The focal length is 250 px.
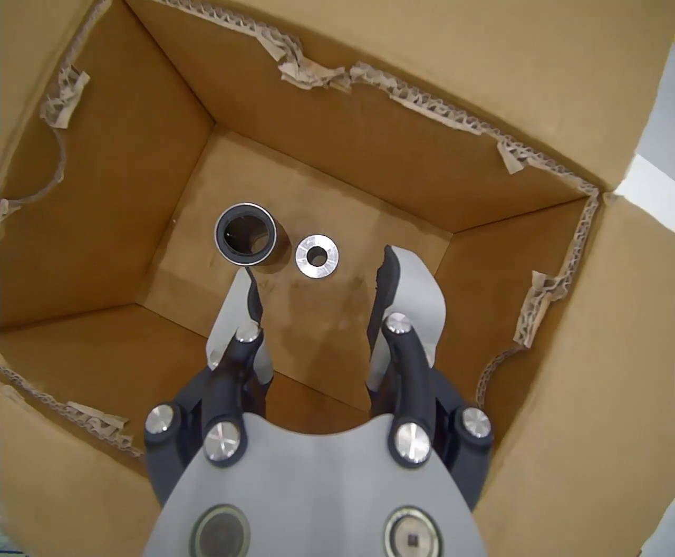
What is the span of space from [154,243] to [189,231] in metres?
0.037

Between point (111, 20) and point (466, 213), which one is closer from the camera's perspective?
point (111, 20)

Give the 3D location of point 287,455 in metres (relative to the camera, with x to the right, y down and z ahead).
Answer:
(-0.010, 0.043, 0.056)

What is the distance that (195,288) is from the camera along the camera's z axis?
0.877 feet

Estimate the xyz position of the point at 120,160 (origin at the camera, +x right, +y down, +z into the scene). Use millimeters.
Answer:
(-158, -82, 179)

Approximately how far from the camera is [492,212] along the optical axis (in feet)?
0.621

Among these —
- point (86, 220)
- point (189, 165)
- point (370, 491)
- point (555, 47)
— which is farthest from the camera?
point (189, 165)

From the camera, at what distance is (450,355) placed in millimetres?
186

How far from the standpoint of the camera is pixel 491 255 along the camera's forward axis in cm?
18.9

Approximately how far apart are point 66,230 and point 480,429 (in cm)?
25.4

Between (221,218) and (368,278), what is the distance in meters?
0.155

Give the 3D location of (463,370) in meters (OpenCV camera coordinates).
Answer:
(0.089, 0.068, 0.165)

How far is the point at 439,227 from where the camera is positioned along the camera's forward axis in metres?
0.266

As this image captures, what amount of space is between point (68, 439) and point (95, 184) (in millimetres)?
160

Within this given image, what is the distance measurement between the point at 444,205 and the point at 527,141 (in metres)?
0.098

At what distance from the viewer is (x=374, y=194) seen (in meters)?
0.262

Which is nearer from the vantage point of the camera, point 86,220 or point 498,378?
point 498,378

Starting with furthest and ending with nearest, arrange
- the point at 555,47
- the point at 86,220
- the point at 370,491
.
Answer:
the point at 86,220
the point at 555,47
the point at 370,491

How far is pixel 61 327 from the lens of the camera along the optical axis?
17.6 cm

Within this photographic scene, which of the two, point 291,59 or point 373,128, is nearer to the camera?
point 291,59

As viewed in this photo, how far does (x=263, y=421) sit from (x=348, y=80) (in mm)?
152

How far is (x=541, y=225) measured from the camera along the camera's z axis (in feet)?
0.491

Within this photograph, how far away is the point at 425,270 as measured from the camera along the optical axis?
0.099 meters
